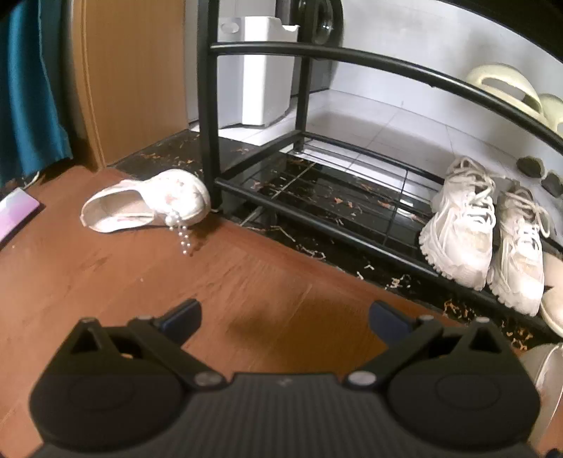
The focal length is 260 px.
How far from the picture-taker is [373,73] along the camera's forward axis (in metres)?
1.254

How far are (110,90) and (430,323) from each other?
68.4 centimetres

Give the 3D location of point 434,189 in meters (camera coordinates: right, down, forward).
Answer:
(0.355, -0.120, 0.533)

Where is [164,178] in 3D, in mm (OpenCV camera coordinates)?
(-157, -81, 315)

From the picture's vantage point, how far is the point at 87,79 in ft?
1.188

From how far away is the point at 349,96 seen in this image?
132.8 centimetres

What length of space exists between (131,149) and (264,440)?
71.1 cm

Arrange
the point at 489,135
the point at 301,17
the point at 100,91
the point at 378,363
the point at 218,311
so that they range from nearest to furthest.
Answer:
1. the point at 378,363
2. the point at 218,311
3. the point at 100,91
4. the point at 301,17
5. the point at 489,135

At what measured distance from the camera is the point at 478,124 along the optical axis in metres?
1.076

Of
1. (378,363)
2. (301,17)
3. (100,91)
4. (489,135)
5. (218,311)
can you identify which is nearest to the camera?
(378,363)

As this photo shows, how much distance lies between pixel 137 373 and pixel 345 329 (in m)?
0.249

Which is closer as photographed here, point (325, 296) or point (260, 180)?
point (325, 296)

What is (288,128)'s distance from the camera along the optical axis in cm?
75.5

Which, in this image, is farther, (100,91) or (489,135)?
(489,135)

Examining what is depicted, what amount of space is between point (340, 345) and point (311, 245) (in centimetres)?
15.4

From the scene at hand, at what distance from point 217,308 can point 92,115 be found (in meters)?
0.529

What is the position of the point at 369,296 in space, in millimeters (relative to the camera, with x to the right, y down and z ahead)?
(107, 70, 305)

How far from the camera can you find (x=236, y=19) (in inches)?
19.26

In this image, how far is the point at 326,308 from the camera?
0.950 feet

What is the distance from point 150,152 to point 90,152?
6.56 inches

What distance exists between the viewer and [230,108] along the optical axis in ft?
2.226

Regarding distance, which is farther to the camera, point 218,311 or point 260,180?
point 260,180

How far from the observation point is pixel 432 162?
2.236ft
